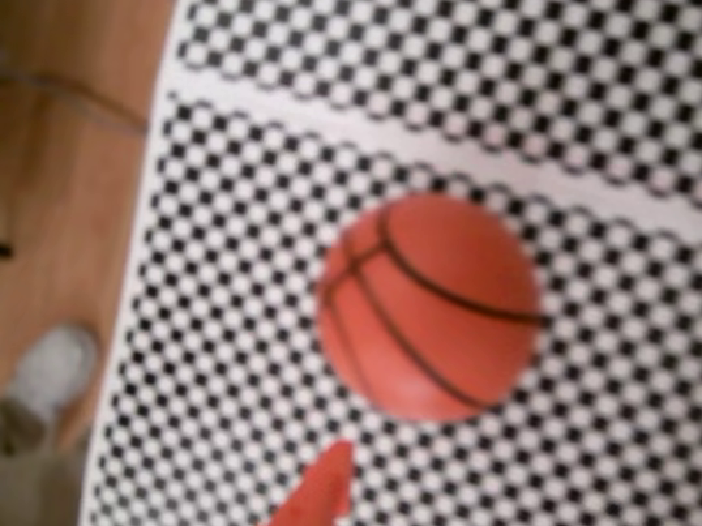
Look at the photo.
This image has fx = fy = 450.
**Which has the larger depth value, the basketball located at [428, 307] or the wooden tabletop located at [76, 175]? Answer in JSON.**
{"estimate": "wooden tabletop"}

**In the actual world, the basketball located at [428, 307] is how far from the wooden tabletop located at [76, 175], in inches? Answer in JSON.**
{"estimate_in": 43}

**Find the true width of the basketball located at [428, 307]. (in inches) Answer in JSON.**
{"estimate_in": 2}

